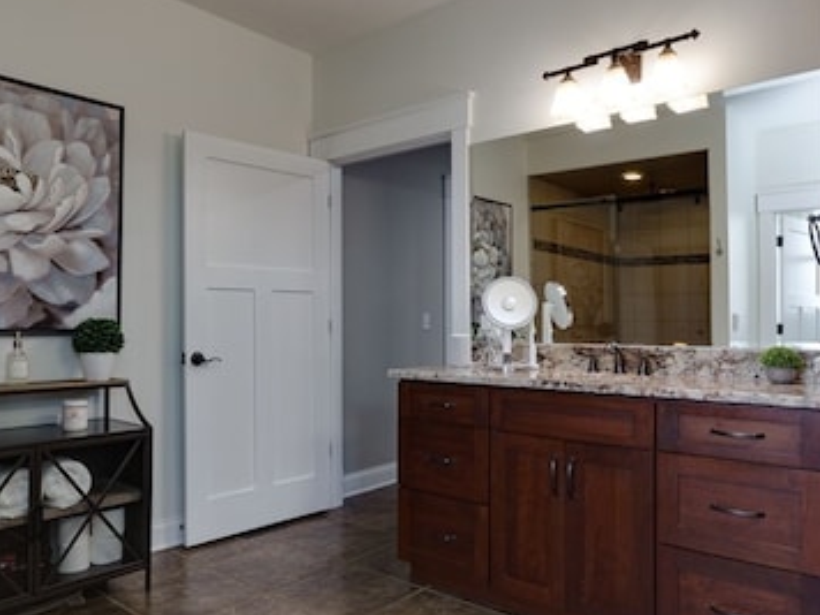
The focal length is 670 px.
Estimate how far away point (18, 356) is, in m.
2.650
